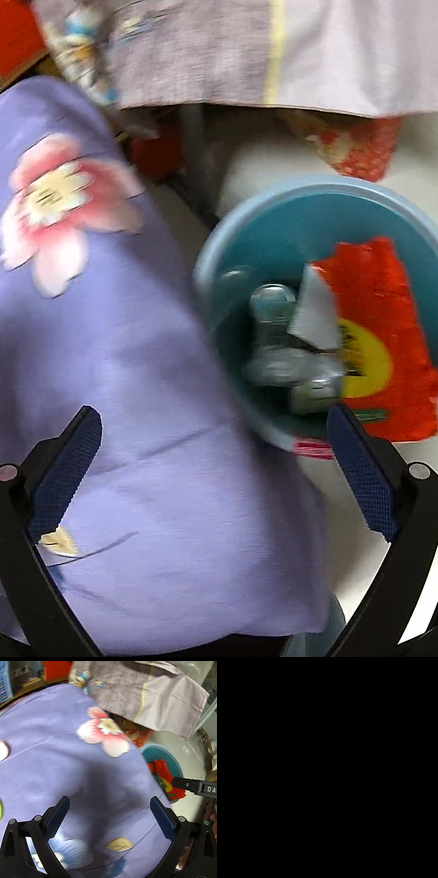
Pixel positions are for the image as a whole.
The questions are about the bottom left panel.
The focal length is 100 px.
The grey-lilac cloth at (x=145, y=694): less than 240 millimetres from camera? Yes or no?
No
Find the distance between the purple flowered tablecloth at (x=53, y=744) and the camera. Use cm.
Along the camera's viewing axis, the purple flowered tablecloth at (x=53, y=744) is 20.3 centimetres out.
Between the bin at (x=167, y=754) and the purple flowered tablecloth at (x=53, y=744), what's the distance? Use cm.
The segment joining the bin at (x=167, y=754) and the purple flowered tablecloth at (x=53, y=744) has a length of 41.6 centimetres.
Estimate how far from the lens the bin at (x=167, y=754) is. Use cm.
From the viewpoint of this photo, the bin at (x=167, y=754) is 38.5 centimetres away.
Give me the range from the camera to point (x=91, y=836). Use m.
Looking through the camera, point (x=91, y=836) is about 0.145 metres away.
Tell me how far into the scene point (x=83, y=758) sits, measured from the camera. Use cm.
The depth of point (x=83, y=758) is 20.4 centimetres.
